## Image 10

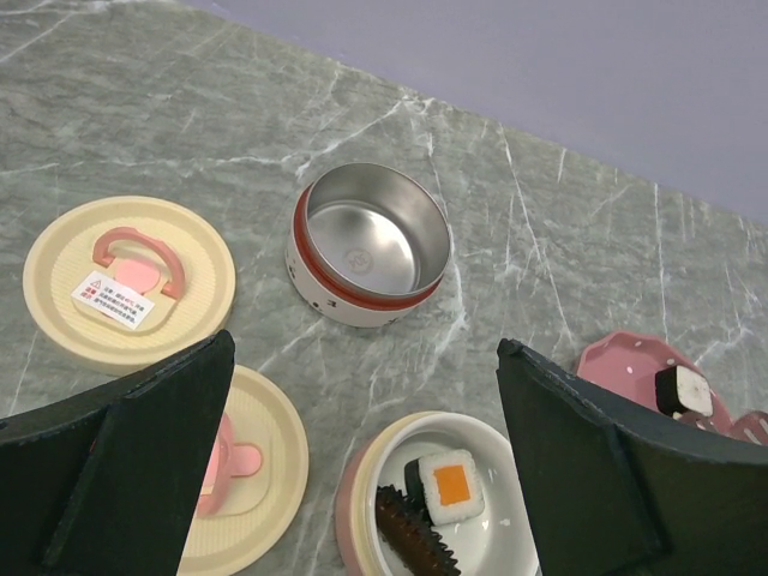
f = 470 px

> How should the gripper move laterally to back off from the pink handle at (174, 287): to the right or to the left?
right
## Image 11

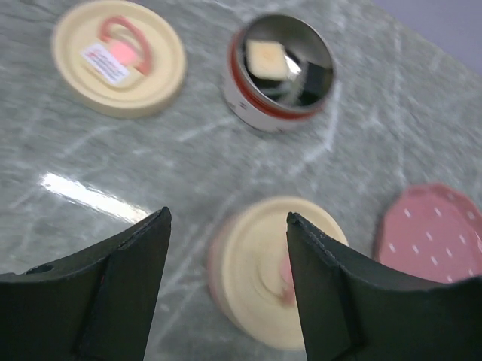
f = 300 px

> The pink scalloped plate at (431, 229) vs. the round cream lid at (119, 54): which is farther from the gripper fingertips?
pink scalloped plate
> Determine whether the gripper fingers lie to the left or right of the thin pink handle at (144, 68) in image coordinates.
right
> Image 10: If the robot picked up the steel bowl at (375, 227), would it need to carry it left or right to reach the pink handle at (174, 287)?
left
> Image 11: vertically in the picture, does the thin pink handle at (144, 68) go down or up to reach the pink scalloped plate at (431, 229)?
down
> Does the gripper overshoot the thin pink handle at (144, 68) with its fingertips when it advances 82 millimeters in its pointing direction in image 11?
No.
